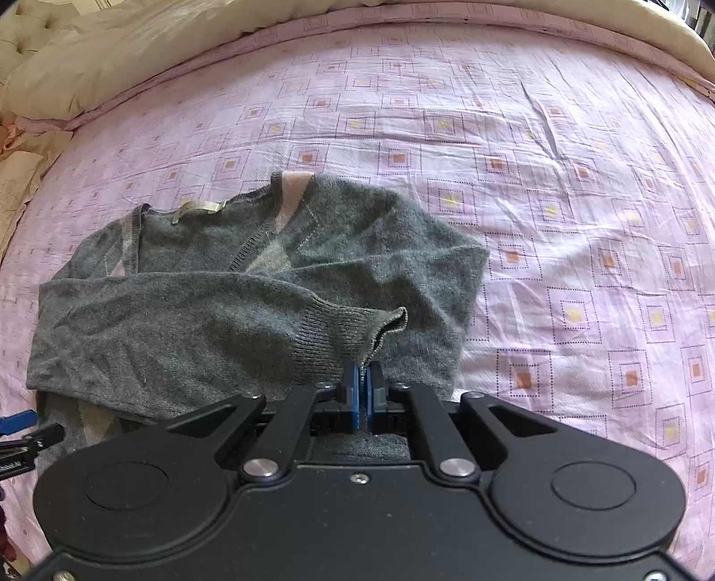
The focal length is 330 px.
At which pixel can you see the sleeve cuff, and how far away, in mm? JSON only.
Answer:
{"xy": [357, 331], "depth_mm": 183}

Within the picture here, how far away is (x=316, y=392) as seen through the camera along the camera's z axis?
0.097 metres

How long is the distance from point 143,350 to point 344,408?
196 mm

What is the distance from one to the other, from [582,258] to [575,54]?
0.357 meters

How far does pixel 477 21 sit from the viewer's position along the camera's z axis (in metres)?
0.350

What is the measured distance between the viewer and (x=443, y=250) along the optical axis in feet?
0.669

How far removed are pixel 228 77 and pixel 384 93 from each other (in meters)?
0.260

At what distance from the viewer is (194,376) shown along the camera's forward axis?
0.196m

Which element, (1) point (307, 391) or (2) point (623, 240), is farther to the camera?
(2) point (623, 240)

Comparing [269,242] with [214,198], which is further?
[214,198]

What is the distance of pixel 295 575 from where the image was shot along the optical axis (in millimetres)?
33

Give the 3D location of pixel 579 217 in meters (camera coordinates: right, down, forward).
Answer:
(0.168, -0.057, 0.213)

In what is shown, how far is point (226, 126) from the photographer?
0.322m

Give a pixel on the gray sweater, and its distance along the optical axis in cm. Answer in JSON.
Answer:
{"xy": [232, 286], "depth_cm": 21.2}

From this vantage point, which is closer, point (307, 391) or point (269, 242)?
point (307, 391)

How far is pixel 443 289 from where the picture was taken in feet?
0.633

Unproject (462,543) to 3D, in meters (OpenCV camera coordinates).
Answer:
(0.015, 0.038, 0.038)

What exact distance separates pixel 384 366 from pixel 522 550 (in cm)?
14.6

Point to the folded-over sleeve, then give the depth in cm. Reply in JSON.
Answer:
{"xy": [214, 322], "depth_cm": 20.6}

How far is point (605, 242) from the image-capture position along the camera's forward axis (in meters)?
0.200

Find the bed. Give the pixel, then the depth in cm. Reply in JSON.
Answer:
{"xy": [558, 179], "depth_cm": 22.7}
